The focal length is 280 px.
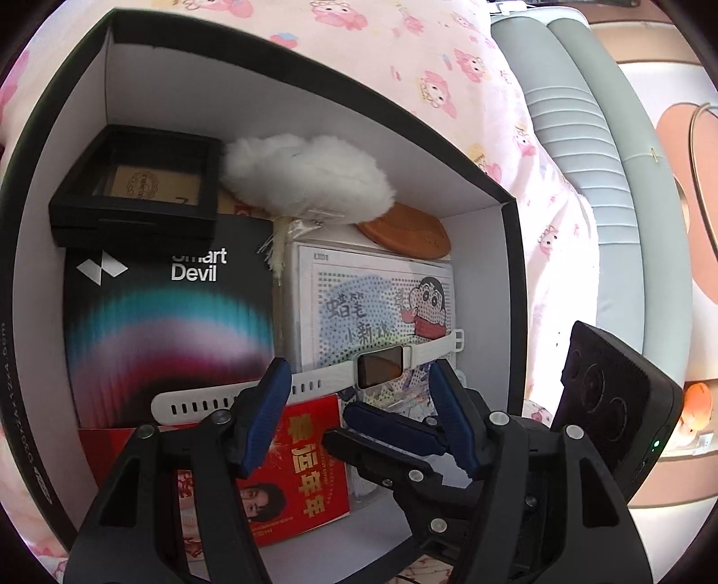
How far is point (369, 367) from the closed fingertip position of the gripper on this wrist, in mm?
42

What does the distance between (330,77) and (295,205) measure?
0.06 meters

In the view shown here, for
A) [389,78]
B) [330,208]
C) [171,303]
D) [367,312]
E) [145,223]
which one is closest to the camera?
[145,223]

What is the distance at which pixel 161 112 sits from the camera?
7.7 cm

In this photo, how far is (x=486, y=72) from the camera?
368 millimetres

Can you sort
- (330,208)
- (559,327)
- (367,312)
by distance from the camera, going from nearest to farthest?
(330,208) < (367,312) < (559,327)

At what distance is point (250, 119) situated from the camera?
3.88 inches

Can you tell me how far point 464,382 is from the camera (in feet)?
0.77

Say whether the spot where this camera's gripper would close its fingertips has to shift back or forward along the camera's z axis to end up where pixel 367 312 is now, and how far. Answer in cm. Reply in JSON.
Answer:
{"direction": "forward", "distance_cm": 4.9}

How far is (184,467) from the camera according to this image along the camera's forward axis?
0.200ft

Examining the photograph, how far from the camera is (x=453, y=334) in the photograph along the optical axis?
0.24m

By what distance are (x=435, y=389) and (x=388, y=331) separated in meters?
0.09

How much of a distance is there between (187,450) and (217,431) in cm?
1.3

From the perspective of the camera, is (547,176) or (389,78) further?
(547,176)

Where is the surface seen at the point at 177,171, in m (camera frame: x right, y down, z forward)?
(-0.080, -0.054, 0.095)

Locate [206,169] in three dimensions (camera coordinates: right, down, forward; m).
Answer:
(-0.068, -0.056, 0.102)

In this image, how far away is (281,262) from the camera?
0.457ft

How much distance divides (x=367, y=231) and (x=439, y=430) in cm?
13.6

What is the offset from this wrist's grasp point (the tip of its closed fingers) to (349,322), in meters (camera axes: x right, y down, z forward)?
(-0.004, -0.017, 0.039)

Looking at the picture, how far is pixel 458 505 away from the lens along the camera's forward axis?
82 millimetres

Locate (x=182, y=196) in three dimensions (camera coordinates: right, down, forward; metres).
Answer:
(-0.074, -0.042, 0.096)

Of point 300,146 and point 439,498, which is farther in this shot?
point 300,146

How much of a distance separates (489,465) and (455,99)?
44.7cm

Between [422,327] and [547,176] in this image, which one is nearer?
[422,327]

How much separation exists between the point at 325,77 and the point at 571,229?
535 mm

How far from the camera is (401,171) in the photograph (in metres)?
0.16

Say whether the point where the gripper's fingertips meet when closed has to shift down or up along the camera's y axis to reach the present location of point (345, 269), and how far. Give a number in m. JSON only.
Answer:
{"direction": "up", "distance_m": 0.050}
